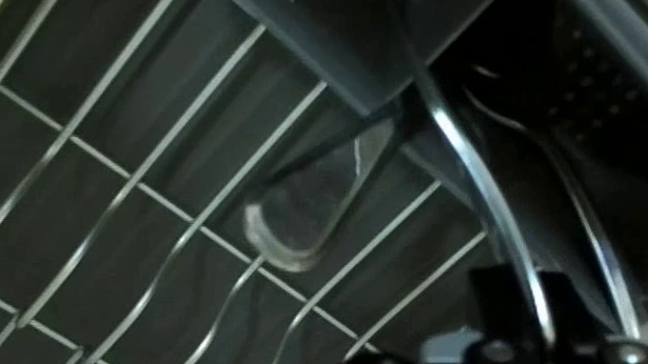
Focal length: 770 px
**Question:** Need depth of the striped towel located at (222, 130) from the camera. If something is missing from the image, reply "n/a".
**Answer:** n/a

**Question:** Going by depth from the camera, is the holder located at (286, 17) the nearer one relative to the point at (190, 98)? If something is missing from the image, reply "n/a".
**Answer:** yes

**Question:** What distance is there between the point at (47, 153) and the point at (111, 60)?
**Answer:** Straight line: 5 centimetres.

